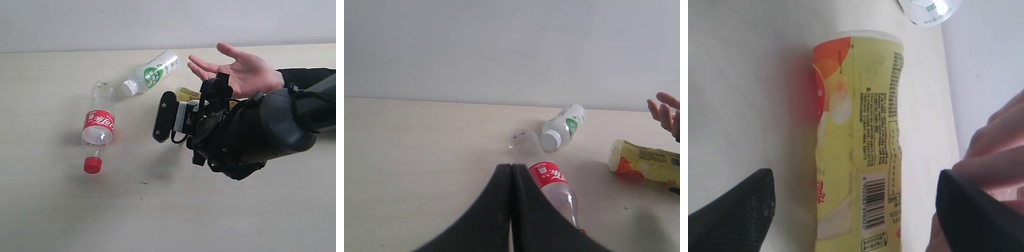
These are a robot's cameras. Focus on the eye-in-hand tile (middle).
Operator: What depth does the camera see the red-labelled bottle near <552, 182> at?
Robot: Approximately 36.2 cm
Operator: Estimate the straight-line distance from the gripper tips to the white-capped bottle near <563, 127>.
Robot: Approximately 42.7 cm
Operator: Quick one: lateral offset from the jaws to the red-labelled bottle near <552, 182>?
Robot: Right: 5.6 cm
